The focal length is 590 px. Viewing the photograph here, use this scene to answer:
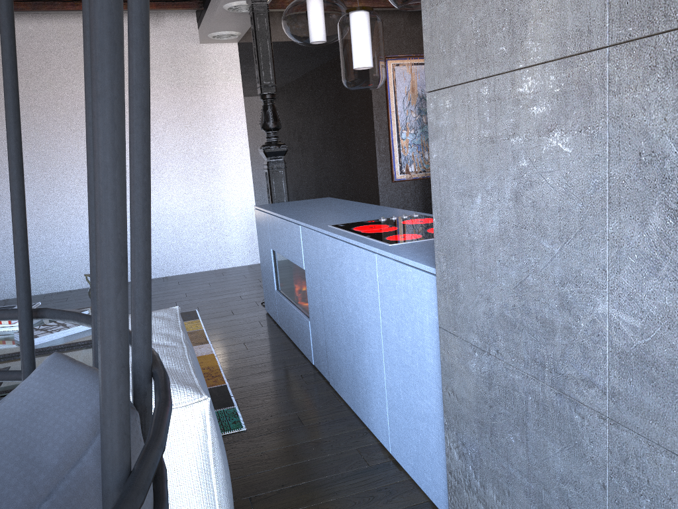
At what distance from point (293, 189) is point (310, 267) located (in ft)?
26.5

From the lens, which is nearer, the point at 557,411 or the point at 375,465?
the point at 557,411

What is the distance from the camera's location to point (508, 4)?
1.22m

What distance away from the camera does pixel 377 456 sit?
2.34m

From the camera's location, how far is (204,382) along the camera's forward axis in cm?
193

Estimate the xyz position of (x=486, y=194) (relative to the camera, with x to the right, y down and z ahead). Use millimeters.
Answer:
(351, -151, 1394)

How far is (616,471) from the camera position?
43.5 inches

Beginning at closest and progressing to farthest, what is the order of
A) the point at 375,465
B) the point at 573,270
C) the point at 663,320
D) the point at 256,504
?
1. the point at 663,320
2. the point at 573,270
3. the point at 256,504
4. the point at 375,465

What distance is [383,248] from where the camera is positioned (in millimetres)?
2139

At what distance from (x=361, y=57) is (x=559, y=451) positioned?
180cm

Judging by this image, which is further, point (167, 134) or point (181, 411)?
point (167, 134)

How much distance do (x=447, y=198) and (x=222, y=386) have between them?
202cm

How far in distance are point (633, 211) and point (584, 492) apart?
60cm

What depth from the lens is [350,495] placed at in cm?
209

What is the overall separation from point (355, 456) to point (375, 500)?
31 centimetres

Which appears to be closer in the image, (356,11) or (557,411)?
(557,411)

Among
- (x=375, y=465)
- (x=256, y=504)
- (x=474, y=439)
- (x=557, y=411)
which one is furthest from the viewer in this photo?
(x=375, y=465)

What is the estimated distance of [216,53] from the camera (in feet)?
20.5

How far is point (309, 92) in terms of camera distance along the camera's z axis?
9.23 m

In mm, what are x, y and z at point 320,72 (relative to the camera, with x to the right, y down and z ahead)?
(-276, -2716, 8593)

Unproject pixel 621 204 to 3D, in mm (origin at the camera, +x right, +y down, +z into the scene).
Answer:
(483, -92, 1004)

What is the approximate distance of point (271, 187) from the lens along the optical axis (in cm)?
468

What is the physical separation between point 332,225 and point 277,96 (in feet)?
29.3
